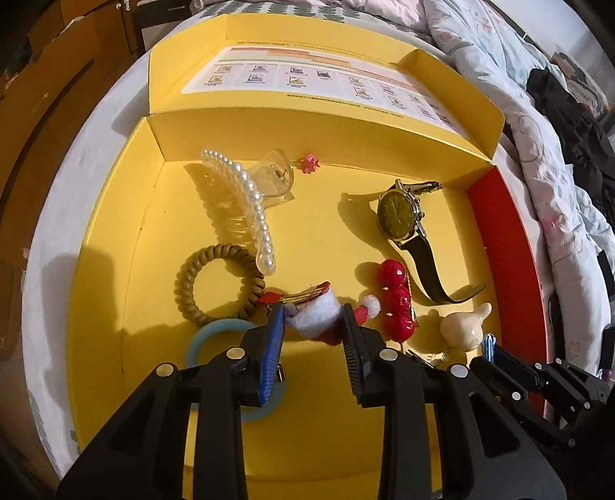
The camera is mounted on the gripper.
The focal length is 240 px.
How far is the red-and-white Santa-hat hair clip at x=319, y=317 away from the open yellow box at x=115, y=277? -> Approximately 134 mm
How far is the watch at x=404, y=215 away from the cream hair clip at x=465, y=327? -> Approximately 87 mm
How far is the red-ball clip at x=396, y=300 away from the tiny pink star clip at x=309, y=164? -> Approximately 124 mm
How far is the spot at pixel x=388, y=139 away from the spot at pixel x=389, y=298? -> Approximately 125 mm
